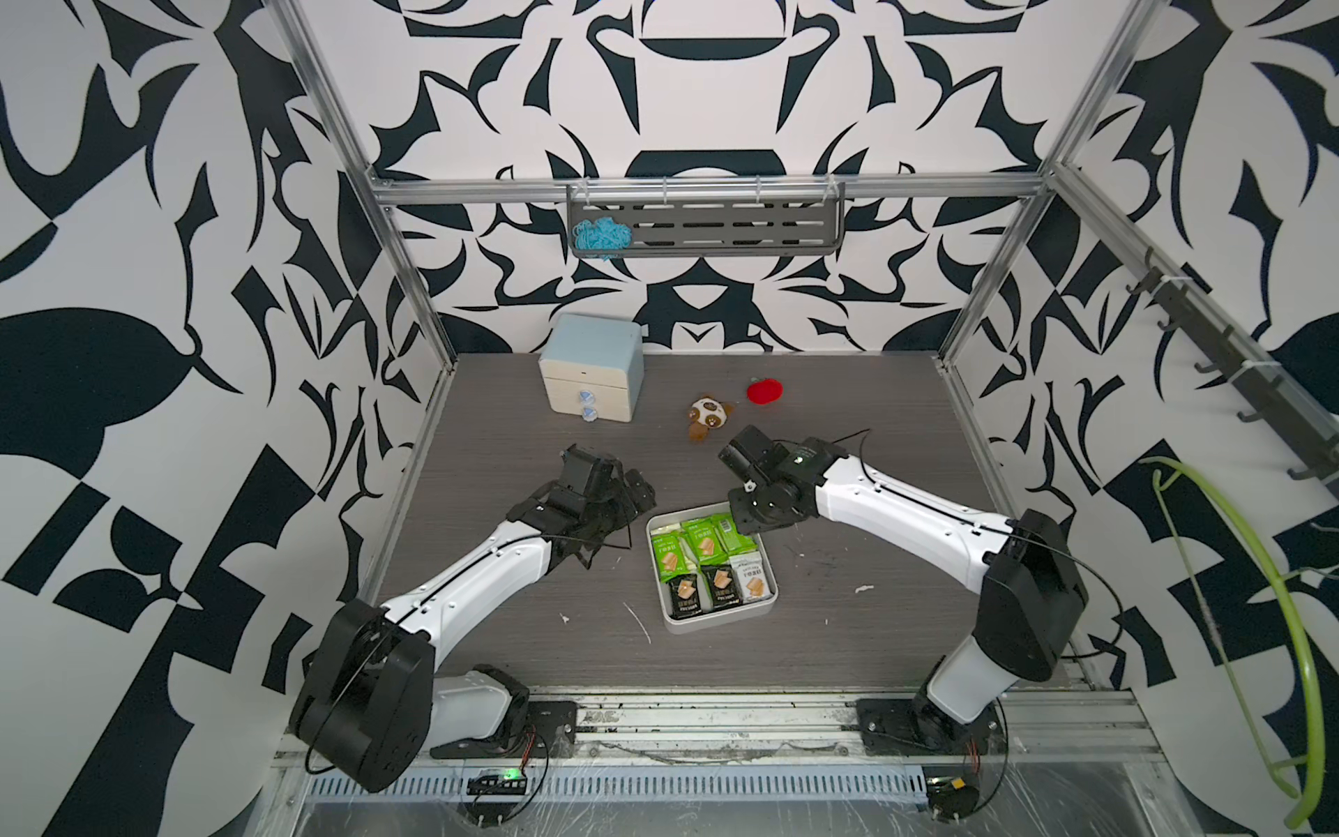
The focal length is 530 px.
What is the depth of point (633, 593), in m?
0.886
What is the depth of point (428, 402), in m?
1.202
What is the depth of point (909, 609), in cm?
86.4
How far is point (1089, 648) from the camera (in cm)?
86.2
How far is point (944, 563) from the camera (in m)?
0.496
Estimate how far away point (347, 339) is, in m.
0.893
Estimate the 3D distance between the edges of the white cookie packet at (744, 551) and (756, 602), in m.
0.082
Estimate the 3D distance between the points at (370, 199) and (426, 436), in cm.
47.6
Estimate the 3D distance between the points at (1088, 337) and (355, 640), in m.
1.076
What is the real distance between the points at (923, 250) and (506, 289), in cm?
86.4
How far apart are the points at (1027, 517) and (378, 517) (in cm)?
104.4
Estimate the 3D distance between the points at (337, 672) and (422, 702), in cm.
7.0
